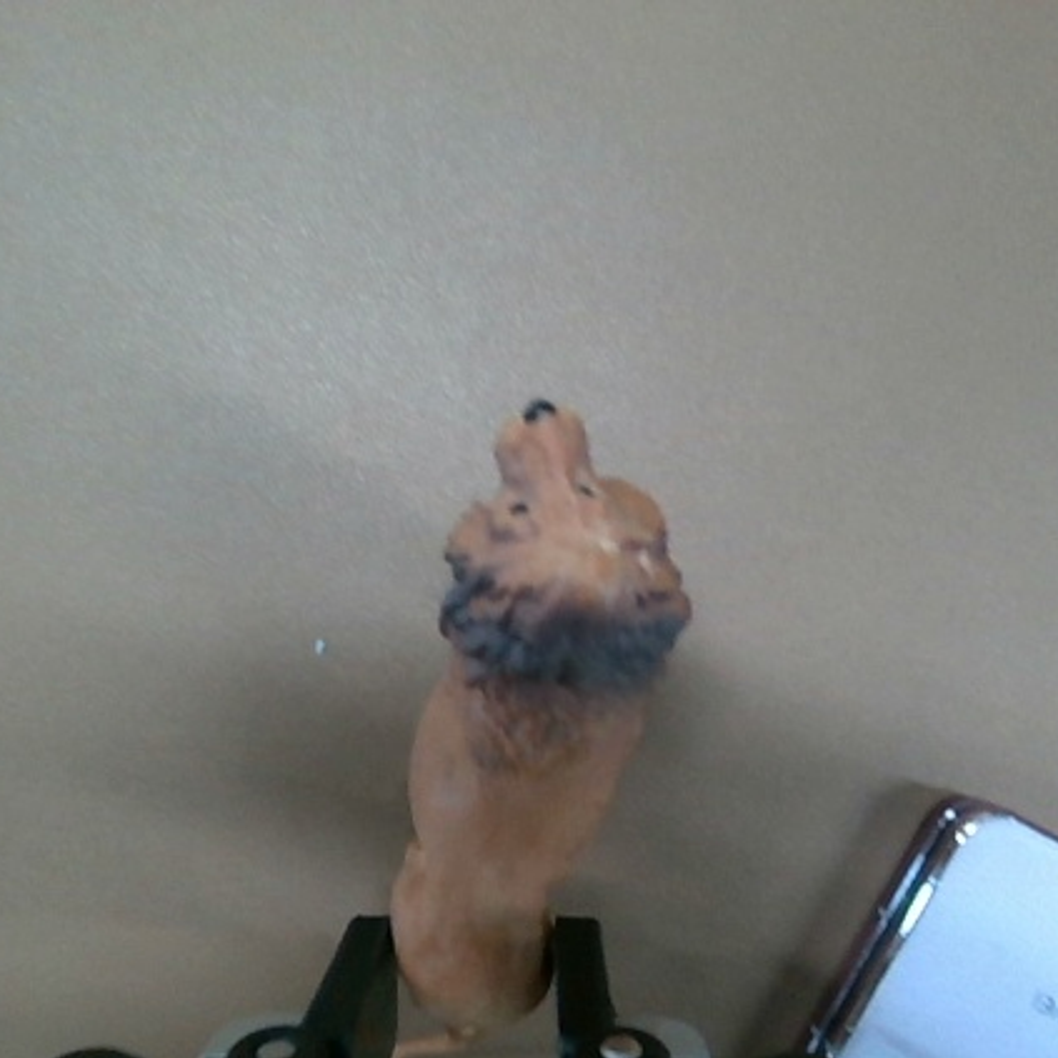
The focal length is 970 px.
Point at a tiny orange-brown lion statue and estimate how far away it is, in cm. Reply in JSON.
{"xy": [566, 611], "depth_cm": 11.2}
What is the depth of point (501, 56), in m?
0.178
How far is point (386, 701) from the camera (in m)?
0.187
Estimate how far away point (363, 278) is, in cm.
18.0
